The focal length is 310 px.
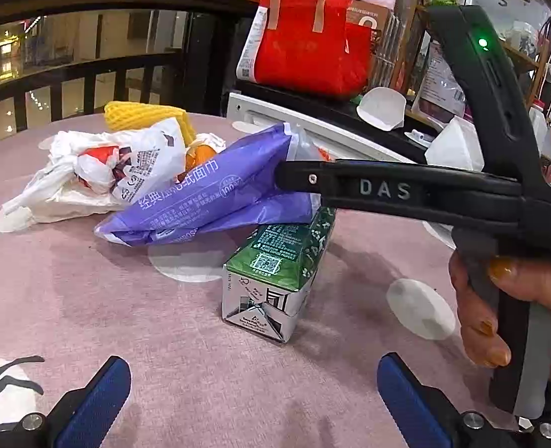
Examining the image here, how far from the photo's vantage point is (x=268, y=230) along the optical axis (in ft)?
0.609

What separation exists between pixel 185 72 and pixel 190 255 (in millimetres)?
1220

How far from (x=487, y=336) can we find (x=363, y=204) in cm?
9.9

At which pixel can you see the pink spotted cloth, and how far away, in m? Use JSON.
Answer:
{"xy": [153, 345], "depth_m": 0.157}

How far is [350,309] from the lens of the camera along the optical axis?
0.707 feet

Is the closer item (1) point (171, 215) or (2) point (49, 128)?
(1) point (171, 215)

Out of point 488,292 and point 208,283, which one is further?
point 208,283

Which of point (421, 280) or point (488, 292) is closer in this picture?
point (488, 292)

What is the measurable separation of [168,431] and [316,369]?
0.093 meters

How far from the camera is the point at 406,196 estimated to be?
11.1 centimetres

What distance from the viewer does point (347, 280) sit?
24.2 centimetres

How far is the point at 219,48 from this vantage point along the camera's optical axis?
109.0 centimetres

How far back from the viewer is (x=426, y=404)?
0.072m

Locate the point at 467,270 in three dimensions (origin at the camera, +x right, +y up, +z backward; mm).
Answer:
(100, -20, -136)

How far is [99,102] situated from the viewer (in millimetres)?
997

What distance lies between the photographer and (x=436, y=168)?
0.103 metres

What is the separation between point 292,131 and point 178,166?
0.262 feet

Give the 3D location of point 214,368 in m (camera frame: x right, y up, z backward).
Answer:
(-0.034, -0.079, -0.155)
